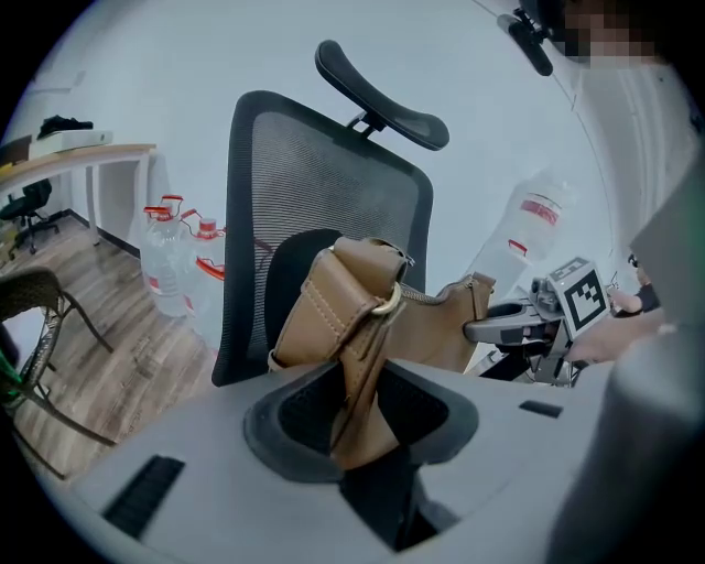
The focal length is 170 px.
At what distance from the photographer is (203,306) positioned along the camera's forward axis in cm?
32.4

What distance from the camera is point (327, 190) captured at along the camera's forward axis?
281mm

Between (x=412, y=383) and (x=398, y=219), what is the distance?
0.375 meters

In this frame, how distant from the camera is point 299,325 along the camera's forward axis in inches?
4.48

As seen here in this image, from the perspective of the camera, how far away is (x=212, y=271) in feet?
0.960

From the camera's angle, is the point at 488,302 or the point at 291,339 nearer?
the point at 291,339

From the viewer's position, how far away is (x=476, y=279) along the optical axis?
0.192 meters

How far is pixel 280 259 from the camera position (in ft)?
0.754

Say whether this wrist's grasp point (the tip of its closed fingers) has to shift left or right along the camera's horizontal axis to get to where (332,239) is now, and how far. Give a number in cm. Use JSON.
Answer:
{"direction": "left", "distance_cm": 4.5}

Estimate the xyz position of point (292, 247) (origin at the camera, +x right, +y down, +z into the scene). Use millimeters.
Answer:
(-93, -50, 240)

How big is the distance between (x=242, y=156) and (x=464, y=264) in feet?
3.176

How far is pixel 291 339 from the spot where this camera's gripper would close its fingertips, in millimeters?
55

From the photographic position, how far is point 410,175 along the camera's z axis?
0.414 meters

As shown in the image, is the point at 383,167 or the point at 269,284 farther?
the point at 383,167

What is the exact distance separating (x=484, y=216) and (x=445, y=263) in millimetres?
305

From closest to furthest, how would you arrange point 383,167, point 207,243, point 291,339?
point 291,339 < point 383,167 < point 207,243

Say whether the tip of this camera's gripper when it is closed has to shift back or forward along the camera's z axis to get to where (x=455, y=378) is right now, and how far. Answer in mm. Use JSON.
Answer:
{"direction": "back", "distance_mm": 39}

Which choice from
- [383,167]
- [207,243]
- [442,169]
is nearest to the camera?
[383,167]

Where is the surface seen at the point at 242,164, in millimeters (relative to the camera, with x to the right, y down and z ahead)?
(-168, -176, 195)

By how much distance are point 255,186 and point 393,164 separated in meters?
0.355

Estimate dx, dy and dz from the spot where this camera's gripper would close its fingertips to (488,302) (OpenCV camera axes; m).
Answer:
(0.176, -0.023, 0.080)

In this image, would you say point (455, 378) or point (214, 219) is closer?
point (455, 378)

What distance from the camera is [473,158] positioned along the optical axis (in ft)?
1.700

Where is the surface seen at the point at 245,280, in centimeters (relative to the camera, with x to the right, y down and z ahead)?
(-14.4, 0.0, 19.8)

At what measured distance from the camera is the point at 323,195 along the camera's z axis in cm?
27.5

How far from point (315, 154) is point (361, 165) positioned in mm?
113

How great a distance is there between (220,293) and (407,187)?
0.528 m
